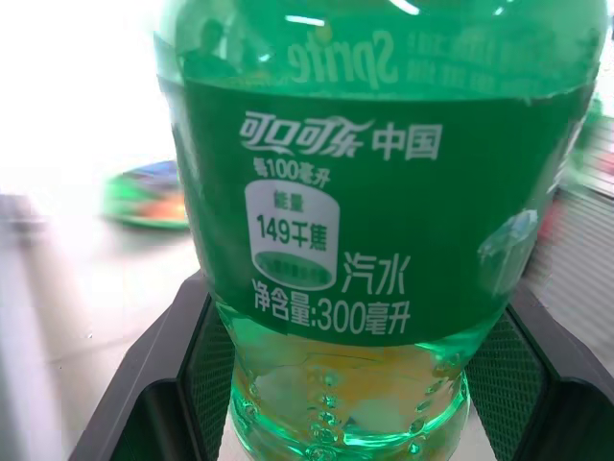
Which has the lower depth value, the spot at pixel (290, 317) or the spot at pixel (242, 412)?
A: the spot at pixel (242, 412)
B: the spot at pixel (290, 317)
=> B
Which has the lower depth value, the spot at pixel (68, 264) or the spot at pixel (270, 434)?
A: the spot at pixel (68, 264)
B: the spot at pixel (270, 434)
=> B
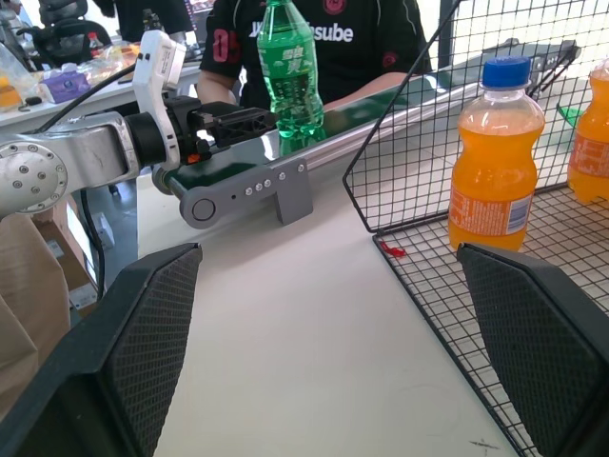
Which has the lower depth value, the spot at pixel (228, 251) or the spot at pixel (570, 301)?
A: the spot at pixel (228, 251)
B: the spot at pixel (570, 301)
=> B
Which has the lower depth value, the spot at pixel (351, 320) or the spot at pixel (403, 30)?
A: the spot at pixel (351, 320)
B: the spot at pixel (403, 30)
=> A
